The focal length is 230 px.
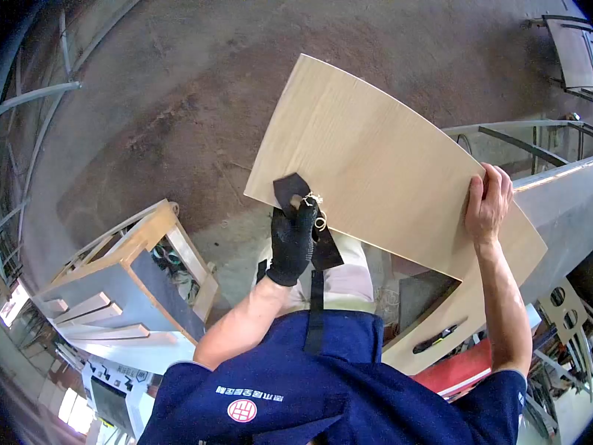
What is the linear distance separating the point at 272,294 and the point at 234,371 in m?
0.136

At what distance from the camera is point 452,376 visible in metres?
1.090

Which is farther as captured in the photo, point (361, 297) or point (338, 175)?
point (361, 297)

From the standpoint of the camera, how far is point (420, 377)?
3.632 ft

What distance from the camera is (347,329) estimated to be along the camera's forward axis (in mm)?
470

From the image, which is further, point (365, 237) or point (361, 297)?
point (361, 297)

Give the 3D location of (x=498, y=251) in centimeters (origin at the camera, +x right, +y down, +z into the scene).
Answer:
(35.4, 5.1, 28.0)

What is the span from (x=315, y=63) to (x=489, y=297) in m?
0.458

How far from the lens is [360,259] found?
658mm

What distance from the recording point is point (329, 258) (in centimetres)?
37.7

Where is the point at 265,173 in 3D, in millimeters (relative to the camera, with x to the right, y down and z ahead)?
(-43, -69, 311)

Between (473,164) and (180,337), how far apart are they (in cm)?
81.7

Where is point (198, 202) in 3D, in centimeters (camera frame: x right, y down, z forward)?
(-57.4, -11.9, 124.5)

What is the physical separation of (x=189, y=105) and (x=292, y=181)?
101.6cm

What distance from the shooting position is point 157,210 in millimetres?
929

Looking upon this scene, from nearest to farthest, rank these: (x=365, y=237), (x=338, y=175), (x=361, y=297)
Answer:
(x=338, y=175) → (x=365, y=237) → (x=361, y=297)

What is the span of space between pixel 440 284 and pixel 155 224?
111.1 cm

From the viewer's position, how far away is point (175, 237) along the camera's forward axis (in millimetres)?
1054

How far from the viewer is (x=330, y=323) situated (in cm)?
47.5

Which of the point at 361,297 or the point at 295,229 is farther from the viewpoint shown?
the point at 361,297

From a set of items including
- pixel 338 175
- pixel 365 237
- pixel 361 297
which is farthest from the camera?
pixel 361 297

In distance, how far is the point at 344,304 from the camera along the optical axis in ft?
1.719

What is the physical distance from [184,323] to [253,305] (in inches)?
15.14
